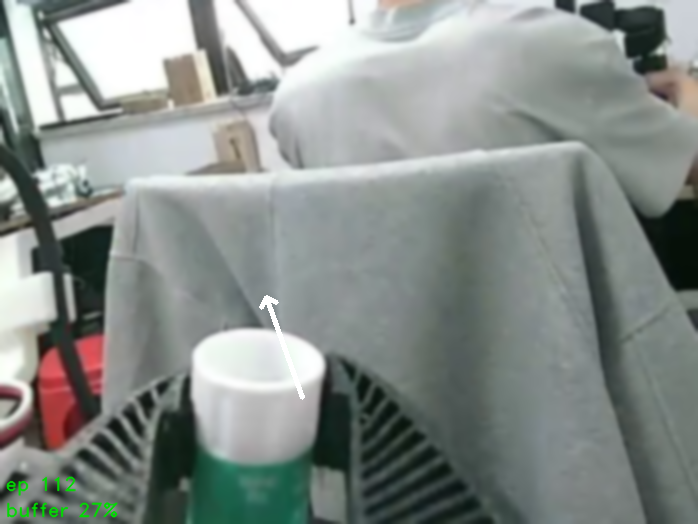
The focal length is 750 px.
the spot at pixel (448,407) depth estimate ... 23 inches
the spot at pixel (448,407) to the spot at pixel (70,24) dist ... 115 inches
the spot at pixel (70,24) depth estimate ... 119 inches
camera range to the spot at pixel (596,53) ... 27 inches
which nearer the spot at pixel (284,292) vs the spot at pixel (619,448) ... The spot at pixel (619,448)
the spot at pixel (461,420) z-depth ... 23 inches
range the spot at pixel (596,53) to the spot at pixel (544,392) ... 12 inches
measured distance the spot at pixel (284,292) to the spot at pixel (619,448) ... 11 inches
